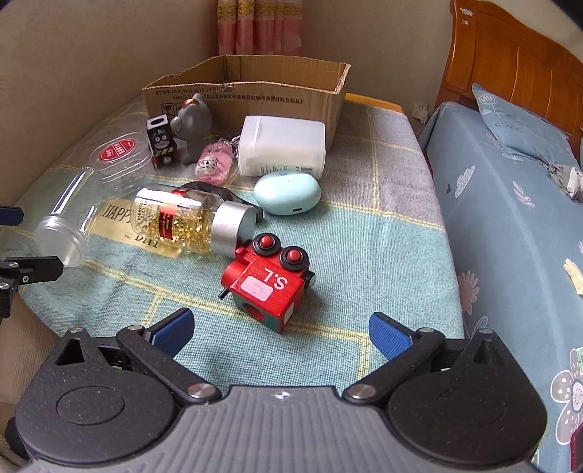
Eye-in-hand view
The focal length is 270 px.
<question>Along the viewing direction, how far away is the pink keychain at <215, 163>? Don't use digits.</question>
<answer>Twenty-five centimetres.</answer>
<question>At what distance from the camera does the red toy train at <269, 280> appear? Don't use digits.</question>
<answer>Sixteen centimetres.</answer>
<question>In the actual world, the spot at pixel <293, 208> is how far from the bed at <510, 203>? Don't use digits.</question>
<answer>Sixty centimetres.</answer>
<question>How far off is the bed at <510, 203> from whoever took this picture? Don't use digits.</question>
<answer>Forty-seven centimetres.</answer>
<question>How far is the black toy at <160, 142> to the mint case at <287, 192>? Don't use digits.</question>
<answer>Sixteen centimetres.</answer>
<question>Of the black toy at <160, 142> and the spot at pixel <455, 238>, which sits deeper in the scene?</question>
<answer>The spot at pixel <455, 238>.</answer>
<question>Determine whether the mint case at <287, 192> or the spot at pixel <214, 71> is closer to the camera.</question>
<answer>The mint case at <287, 192>.</answer>
<question>How far is the pink keychain at <215, 163> to the white container at <280, 149>? Don't use digits.</question>
<answer>Six centimetres.</answer>
